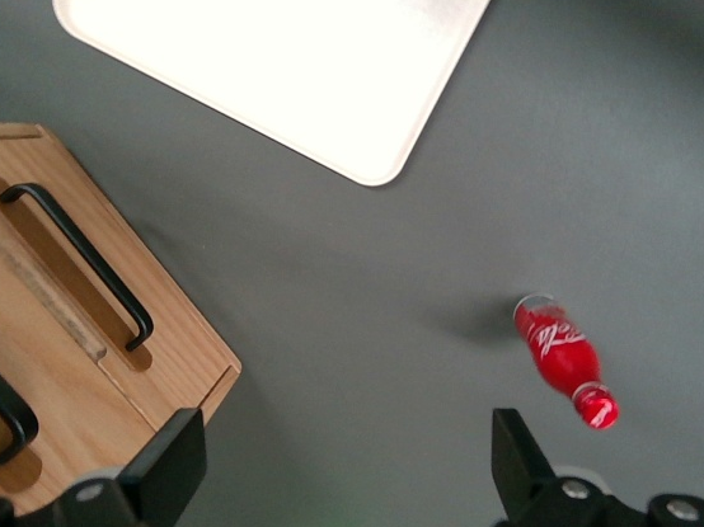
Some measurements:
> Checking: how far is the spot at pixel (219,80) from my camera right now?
Estimated at 0.497 m.
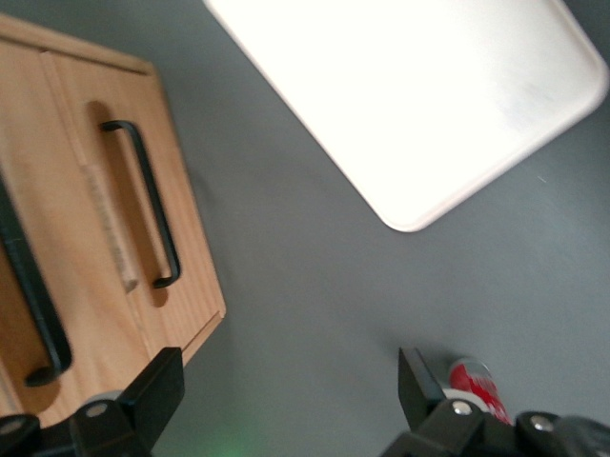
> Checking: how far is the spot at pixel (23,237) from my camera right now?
Estimated at 0.217 m.
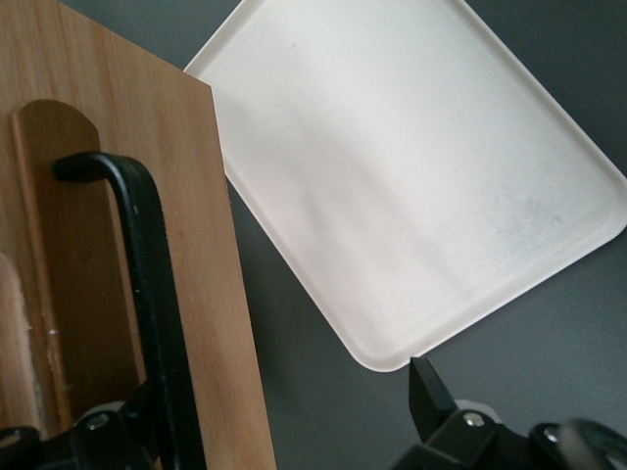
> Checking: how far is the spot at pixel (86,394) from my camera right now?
Estimated at 0.125 m.
